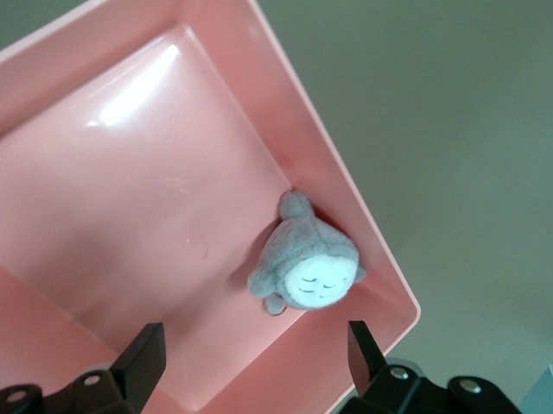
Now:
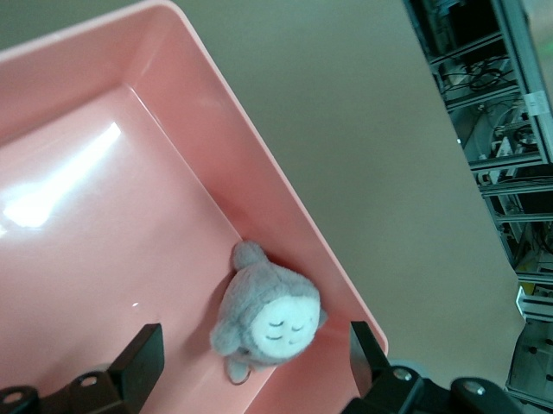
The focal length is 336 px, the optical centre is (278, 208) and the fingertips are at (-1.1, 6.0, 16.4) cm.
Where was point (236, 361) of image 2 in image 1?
[272, 300]
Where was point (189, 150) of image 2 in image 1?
[240, 93]
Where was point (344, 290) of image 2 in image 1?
[382, 257]
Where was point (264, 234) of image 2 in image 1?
[312, 187]
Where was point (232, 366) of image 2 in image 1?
[270, 302]
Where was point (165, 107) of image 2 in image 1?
[218, 50]
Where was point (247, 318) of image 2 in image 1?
[282, 271]
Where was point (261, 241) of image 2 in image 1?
[309, 192]
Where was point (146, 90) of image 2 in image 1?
[199, 29]
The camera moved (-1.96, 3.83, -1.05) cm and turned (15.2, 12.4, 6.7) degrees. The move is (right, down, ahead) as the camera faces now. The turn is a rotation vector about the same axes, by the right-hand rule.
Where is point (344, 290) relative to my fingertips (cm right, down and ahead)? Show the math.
Match in image 1: (382, 257)
Lens distortion: small
Corrected for the turn = (382, 257) rotated by (-15.2, -12.4, -6.7) degrees = (321, 341)
Parallax in y = 341 - 290 = 51 px
Pixels from centre = 341 - 208 = 133 px
Depth = (focal length * move down - pixels from centre * move ahead) / parallax = (336 * 3.83 - 133 * (-1.05)) / 51 = (1286.88 - (-139.65)) / 51 = 1426.53 / 51 = 28.0 cm
Right of the camera = (x - centre x) * depth / focal length = (344 - 278) * 28.0 / 336 = 5.5 cm
Down from the camera = (y - centre y) * depth / focal length = (290 - 208) * 28.0 / 336 = 6.8 cm
From the fingertips = (right, down, depth) - fingertips = (5.5, 6.8, 28.0) - (-1.1, 6.0, 16.4) = (6.6, 0.8, 11.6) cm
Would closing now pinch that exact spot? no
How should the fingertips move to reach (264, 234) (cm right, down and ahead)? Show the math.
Match in image 1: (312, 187)
Lens distortion: small
Corrected for the turn = (312, 187) rotated by (-15.2, -12.4, -6.7) degrees = (241, 278)
Parallax in y = 278 - 234 = 44 px
Pixels from centre = 278 - 208 = 70 px
Depth = (focal length * move down - pixels from centre * move ahead) / parallax = (336 * 3.83 - 70 * (-1.05)) / 44 = (1286.88 - (-73.5)) / 44 = 1360.38 / 44 = 30.9 cm
Right of the camera = (x - centre x) * depth / focal length = (264 - 278) * 30.9 / 336 = -1.3 cm
Down from the camera = (y - centre y) * depth / focal length = (234 - 208) * 30.9 / 336 = 2.4 cm
From the fingertips = (right, down, depth) - fingertips = (-1.3, 2.4, 30.9) - (-1.1, 6.0, 16.4) = (-0.2, -3.6, 14.5) cm
Would closing now pinch that exact spot? no
